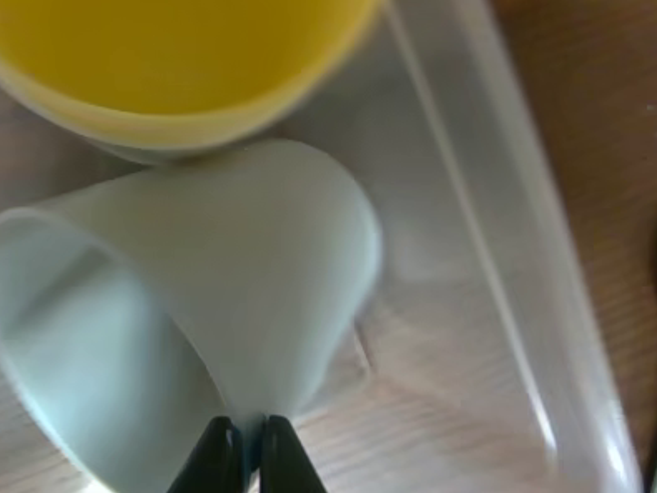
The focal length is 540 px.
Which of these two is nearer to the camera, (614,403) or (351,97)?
(351,97)

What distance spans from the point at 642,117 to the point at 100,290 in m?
0.22

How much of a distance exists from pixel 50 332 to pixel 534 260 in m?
0.18

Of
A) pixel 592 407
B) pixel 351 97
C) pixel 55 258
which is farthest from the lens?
pixel 592 407

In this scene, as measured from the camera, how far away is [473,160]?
214 mm

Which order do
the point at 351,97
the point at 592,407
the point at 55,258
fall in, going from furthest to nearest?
the point at 592,407, the point at 351,97, the point at 55,258

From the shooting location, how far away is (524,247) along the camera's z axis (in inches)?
8.62

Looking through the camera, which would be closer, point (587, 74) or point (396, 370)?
point (396, 370)

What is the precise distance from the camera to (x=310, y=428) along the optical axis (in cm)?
19.2

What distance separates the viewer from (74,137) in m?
0.17

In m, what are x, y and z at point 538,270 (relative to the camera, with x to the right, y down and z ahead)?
(0.078, 0.010, 0.220)

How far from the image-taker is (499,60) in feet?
0.71

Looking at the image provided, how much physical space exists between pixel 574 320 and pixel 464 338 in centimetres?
4.4

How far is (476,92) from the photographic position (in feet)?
0.70

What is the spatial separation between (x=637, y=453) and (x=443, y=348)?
0.297 ft

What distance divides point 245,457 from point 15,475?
123mm

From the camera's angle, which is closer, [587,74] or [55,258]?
[55,258]

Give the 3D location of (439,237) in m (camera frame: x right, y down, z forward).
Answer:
(0.040, -0.003, 0.211)

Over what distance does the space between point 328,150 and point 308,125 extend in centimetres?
1.1

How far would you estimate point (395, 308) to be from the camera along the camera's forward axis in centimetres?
20.7

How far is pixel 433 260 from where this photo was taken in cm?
21.1

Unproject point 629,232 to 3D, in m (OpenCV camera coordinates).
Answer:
(0.116, -0.005, 0.232)

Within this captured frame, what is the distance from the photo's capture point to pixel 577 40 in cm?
22.8
